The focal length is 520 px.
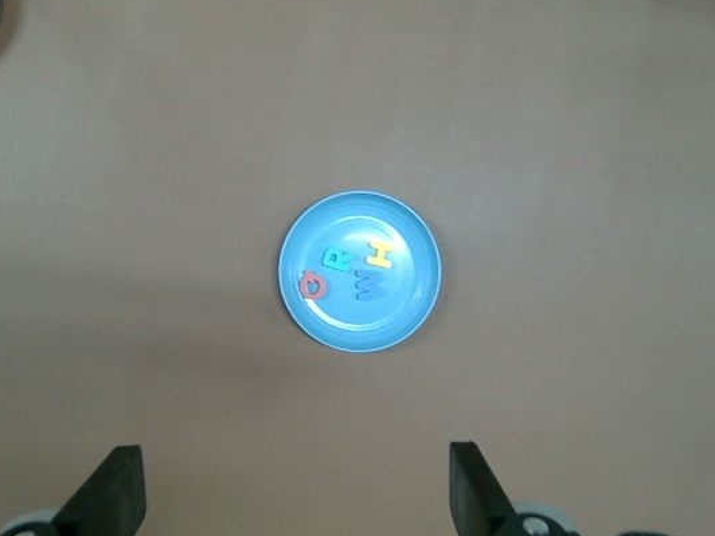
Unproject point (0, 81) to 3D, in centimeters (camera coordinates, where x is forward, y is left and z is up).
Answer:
(63.1, 45.4, 23.8)

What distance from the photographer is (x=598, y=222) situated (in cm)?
66.6

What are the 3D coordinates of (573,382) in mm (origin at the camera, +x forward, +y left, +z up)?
(677, -275, -146)

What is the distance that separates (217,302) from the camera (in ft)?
2.15

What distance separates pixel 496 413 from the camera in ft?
2.22

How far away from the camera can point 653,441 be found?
686 millimetres

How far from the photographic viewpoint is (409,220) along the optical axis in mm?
647

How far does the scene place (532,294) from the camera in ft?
2.19

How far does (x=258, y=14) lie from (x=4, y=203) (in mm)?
404

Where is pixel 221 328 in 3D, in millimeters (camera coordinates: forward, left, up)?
(659, 175, -77)

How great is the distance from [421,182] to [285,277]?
20.7 cm

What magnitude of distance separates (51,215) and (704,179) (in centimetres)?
82.8

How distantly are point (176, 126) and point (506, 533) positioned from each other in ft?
2.10

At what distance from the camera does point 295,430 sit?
669 mm

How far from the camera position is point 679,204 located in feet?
2.19

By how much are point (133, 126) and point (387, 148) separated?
0.32 m

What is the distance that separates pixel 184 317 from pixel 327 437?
23.9 cm

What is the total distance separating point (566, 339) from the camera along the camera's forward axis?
26.52 inches
